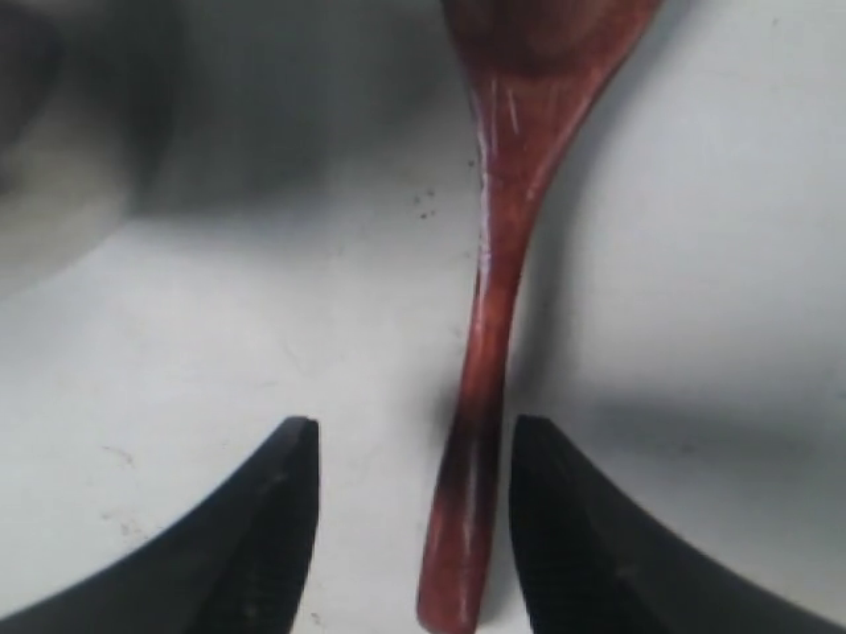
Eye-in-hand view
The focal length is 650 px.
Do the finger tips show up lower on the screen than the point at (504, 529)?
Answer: No.
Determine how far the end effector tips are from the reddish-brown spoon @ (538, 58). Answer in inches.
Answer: 2.9 inches.
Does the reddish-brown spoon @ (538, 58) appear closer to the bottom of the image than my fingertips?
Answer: No.
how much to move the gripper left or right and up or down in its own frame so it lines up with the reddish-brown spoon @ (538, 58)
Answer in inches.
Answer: 0.8 inches to the right, 2.8 inches up.
